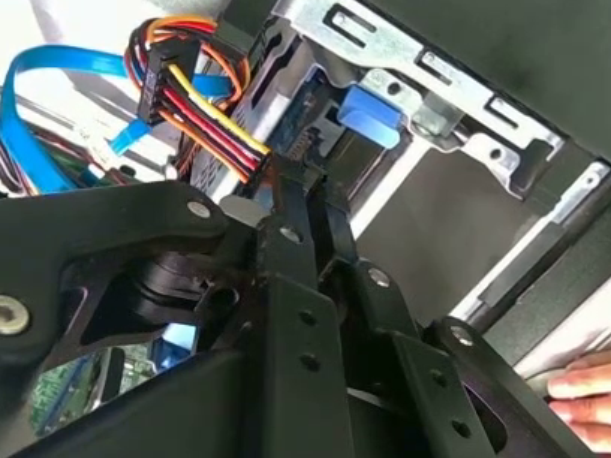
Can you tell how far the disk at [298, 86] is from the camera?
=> About 165 mm
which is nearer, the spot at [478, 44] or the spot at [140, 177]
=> The spot at [478, 44]
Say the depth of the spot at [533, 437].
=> About 101 mm
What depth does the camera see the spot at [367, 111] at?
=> About 155 mm
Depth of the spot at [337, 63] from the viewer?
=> About 157 mm
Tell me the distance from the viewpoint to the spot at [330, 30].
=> About 135 mm
